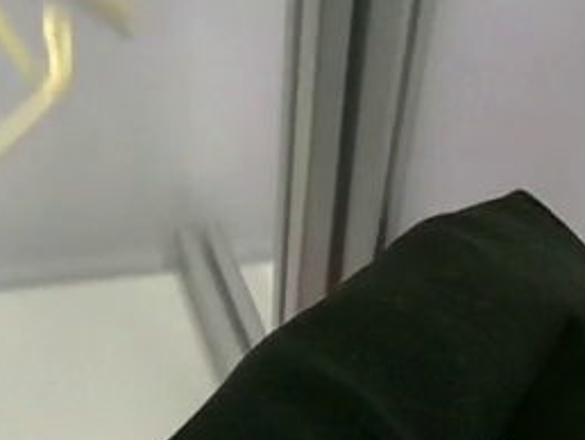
Estimate the distance from the camera to the spot at [397, 85].
The spot at [397, 85] sits about 402 mm away.
Please tell me the depth of the spot at [44, 391] as seen from the camera.
The depth is 690 mm.
What's the depth to the spot at [341, 193]?
Around 417 mm.
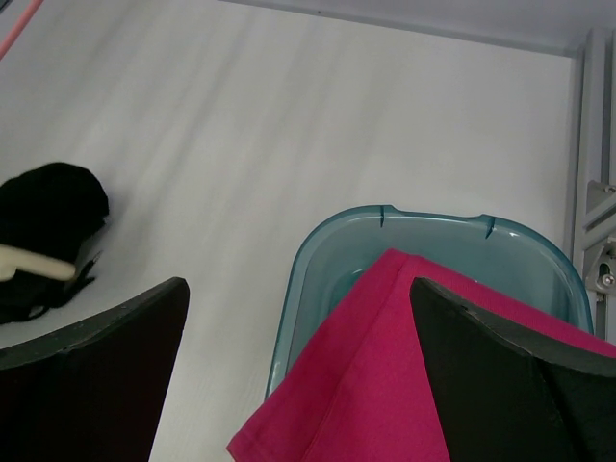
Estimate the distance from the camera to the spot at [536, 255].
The spot at [536, 255] sits about 331 mm away.
Please tell me the depth of the spot at [17, 331] as seen from the camera.
The depth is 435 mm.
What's the depth to the spot at [402, 231]?
Around 362 mm.
